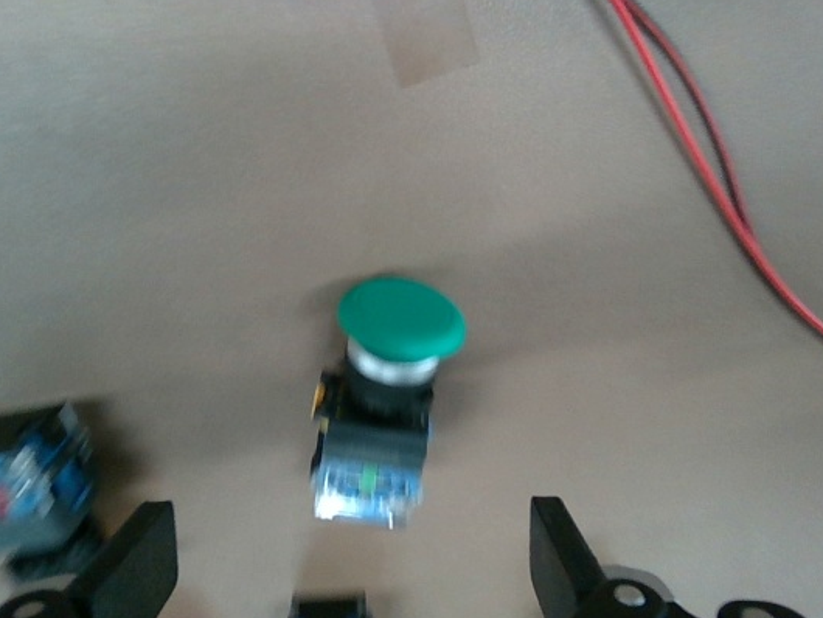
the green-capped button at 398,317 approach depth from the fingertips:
2.1 centimetres
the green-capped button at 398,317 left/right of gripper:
right
